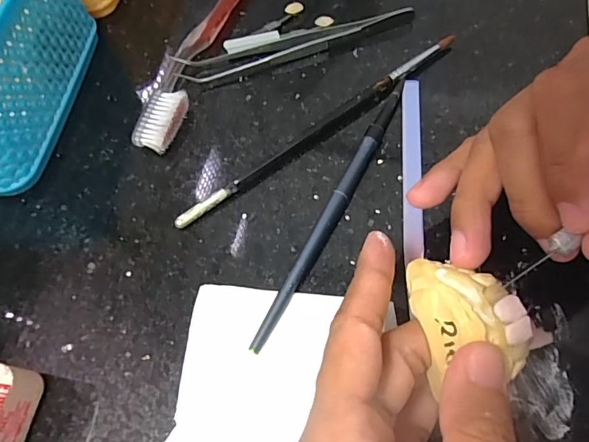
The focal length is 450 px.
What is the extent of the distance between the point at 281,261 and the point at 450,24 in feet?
0.604

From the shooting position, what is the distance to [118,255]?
0.742 ft

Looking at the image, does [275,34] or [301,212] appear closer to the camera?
[301,212]

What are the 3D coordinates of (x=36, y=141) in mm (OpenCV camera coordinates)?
(-132, -41, 243)

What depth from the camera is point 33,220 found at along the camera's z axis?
0.785 ft

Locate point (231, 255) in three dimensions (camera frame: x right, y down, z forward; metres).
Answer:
(-0.030, 0.016, 0.221)

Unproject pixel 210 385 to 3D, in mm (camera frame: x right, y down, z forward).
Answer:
(-33, 66, 186)

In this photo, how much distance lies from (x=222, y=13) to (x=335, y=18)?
0.229 ft

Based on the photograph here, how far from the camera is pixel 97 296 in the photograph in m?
0.218

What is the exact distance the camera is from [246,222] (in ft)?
0.748

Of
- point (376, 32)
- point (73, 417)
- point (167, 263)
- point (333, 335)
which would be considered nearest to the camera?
point (333, 335)

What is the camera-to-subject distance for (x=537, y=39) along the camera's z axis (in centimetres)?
26.3

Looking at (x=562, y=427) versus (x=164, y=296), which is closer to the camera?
(x=562, y=427)

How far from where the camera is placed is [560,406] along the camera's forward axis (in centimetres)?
17.8

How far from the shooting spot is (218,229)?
0.227 metres

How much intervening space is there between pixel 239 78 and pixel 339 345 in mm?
184

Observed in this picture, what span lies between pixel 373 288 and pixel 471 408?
4.6 cm

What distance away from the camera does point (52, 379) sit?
0.665 ft

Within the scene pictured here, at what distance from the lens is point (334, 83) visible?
26.2 centimetres

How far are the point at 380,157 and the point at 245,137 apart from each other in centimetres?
7.4

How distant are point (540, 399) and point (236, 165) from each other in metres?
0.178

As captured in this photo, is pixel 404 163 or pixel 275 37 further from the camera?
pixel 275 37

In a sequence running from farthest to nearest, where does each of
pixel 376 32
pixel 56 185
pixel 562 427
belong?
pixel 376 32, pixel 56 185, pixel 562 427
